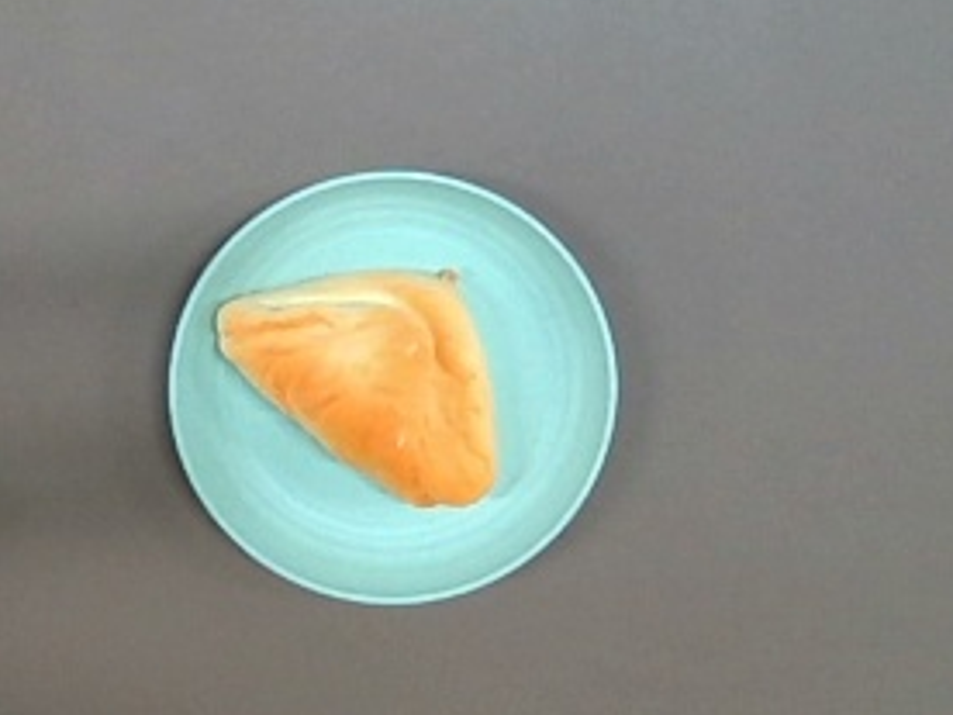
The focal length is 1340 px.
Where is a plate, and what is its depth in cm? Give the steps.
Position in the image: (322, 526)
Endpoints: (170, 388), (616, 388)
Size in pixels = 616 − 170 = 446 px
Physical size ≈ 20.2 cm
Depth = focal length × physical size / size in pixels = 1340 × 20.2 / 446 = 60.7 cm
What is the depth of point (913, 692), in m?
0.640
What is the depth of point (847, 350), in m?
0.613
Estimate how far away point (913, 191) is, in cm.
60.0
